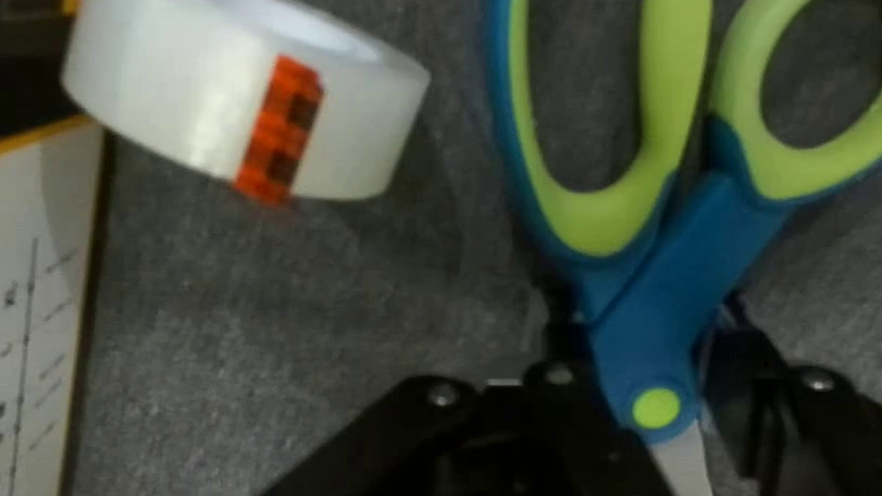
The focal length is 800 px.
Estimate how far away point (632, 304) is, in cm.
16.0
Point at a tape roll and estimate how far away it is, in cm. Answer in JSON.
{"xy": [225, 74], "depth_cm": 11.2}
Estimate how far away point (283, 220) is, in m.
0.165
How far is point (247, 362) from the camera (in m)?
0.176
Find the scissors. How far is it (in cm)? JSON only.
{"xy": [650, 251], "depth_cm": 15.8}
